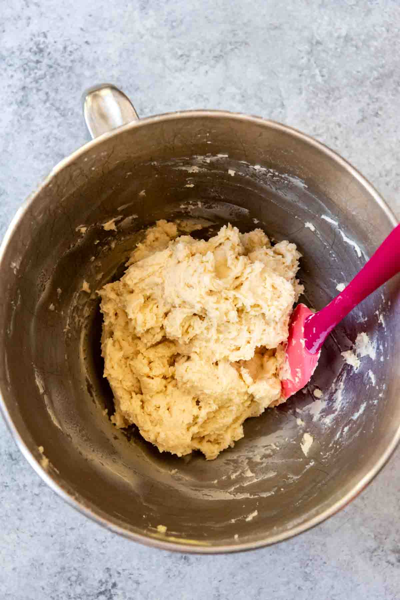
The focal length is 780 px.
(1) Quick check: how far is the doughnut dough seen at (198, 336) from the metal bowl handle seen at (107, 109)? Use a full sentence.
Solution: The distance of the doughnut dough seen at (198, 336) from the metal bowl handle seen at (107, 109) is about 14.3 cm.
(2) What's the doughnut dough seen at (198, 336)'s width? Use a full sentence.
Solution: The true width of the doughnut dough seen at (198, 336) is 11.9 cm.
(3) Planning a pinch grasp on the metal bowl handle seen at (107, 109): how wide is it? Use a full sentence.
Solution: Width-wise, the metal bowl handle seen at (107, 109) comes in at 2.8 cm.
